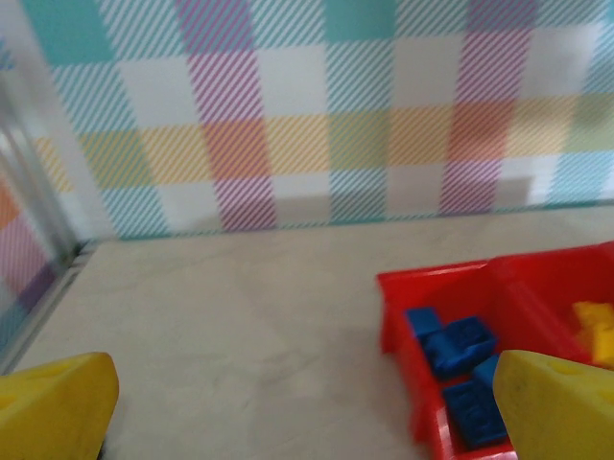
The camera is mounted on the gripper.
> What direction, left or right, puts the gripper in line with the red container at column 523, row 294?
Right.
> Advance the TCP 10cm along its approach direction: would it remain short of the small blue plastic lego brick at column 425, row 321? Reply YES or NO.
YES.
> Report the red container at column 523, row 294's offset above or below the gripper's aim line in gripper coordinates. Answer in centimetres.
Down 12.6cm.
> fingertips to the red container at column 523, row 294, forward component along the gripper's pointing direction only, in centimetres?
20.8cm.
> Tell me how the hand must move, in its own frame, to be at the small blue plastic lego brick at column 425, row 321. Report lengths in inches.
Right 4.8in; down 6.7in; forward 8.9in.
